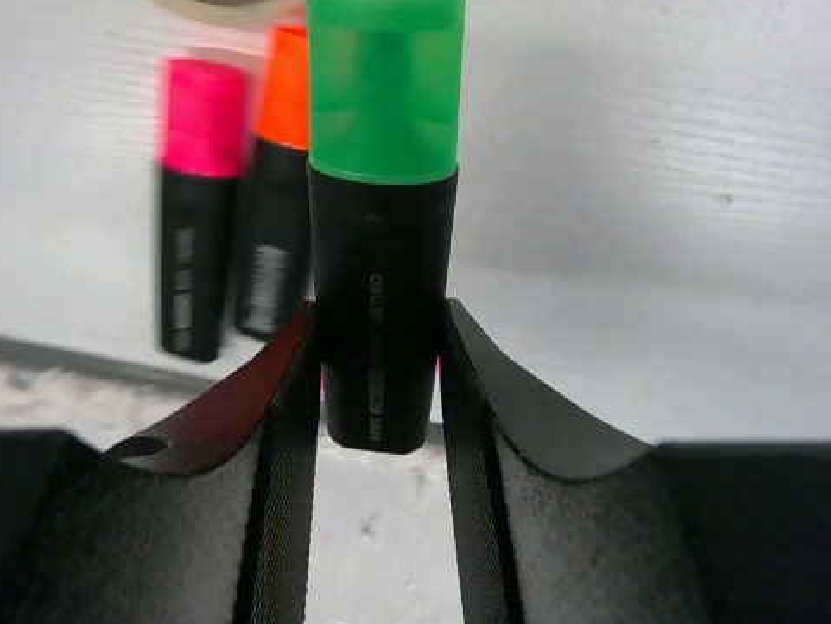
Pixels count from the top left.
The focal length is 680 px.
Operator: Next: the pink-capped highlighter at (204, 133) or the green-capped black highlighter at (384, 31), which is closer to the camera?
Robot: The green-capped black highlighter
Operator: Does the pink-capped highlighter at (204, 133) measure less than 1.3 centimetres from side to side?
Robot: No
